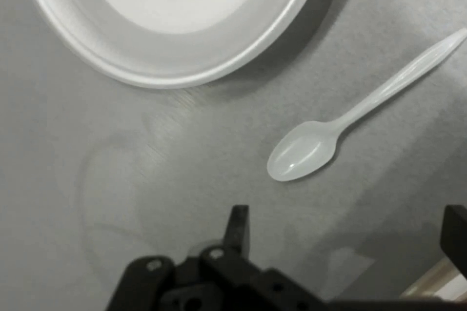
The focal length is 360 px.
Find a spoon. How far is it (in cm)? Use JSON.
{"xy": [304, 151], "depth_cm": 23.4}
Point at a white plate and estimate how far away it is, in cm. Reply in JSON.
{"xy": [166, 41], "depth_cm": 23.6}
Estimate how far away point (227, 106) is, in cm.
24.7
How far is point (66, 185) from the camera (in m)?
0.314
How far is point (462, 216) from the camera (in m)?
0.142
